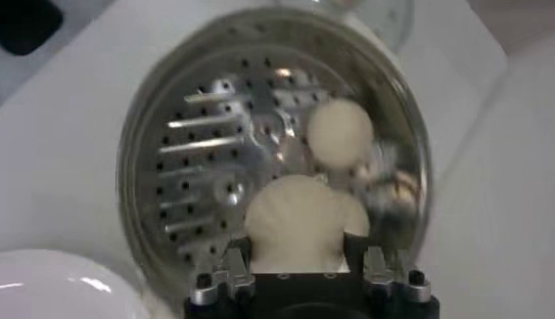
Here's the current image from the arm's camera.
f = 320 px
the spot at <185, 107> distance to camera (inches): 13
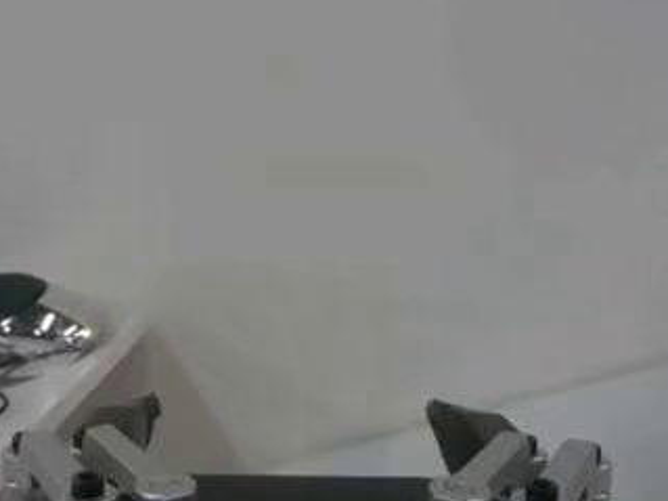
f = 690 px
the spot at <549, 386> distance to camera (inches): 28
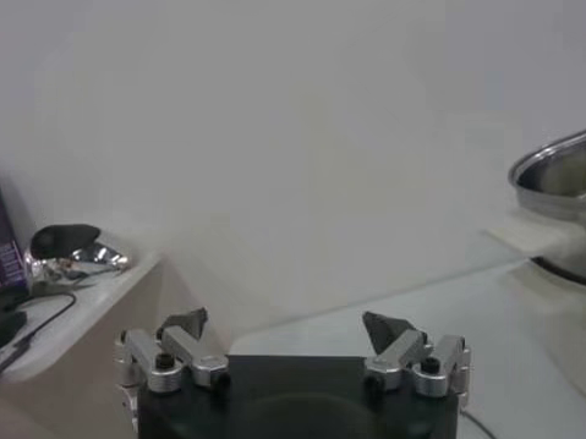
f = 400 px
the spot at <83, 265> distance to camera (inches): 27
